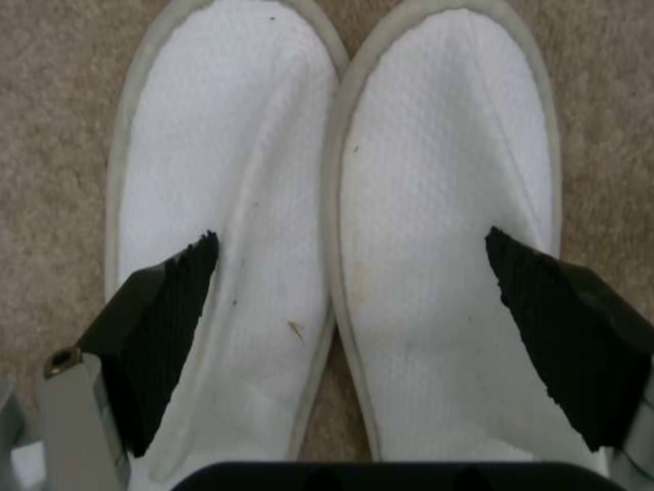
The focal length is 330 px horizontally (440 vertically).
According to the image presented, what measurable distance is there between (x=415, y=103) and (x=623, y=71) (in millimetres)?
110

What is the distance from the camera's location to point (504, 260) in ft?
0.380

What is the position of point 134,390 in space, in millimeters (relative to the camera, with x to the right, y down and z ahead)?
(-43, 24, 73)

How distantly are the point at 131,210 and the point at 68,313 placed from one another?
2.29 inches

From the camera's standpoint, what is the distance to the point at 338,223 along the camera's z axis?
0.145 m

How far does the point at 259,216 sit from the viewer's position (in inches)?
5.56

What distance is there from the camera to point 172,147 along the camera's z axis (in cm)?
14.4

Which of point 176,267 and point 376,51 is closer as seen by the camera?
point 176,267

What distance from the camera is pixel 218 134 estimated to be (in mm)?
141

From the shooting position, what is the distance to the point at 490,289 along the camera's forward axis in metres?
0.135

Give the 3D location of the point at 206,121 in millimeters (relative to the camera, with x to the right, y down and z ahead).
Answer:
(-51, -40, 141)

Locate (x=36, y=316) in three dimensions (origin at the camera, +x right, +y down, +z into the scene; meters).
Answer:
(-0.146, 0.027, 0.165)

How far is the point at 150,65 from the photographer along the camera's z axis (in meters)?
0.142

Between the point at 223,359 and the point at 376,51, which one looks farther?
the point at 223,359

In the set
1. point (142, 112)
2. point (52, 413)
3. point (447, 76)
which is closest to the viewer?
point (52, 413)

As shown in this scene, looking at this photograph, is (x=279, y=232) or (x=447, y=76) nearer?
(x=447, y=76)

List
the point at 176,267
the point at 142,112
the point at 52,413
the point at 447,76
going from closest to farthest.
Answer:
1. the point at 52,413
2. the point at 176,267
3. the point at 447,76
4. the point at 142,112

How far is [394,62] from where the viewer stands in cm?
12.6

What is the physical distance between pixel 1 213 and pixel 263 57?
13.8 cm

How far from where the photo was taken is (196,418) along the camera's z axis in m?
0.146

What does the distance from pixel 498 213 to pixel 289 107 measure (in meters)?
0.088

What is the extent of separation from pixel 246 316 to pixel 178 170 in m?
0.056
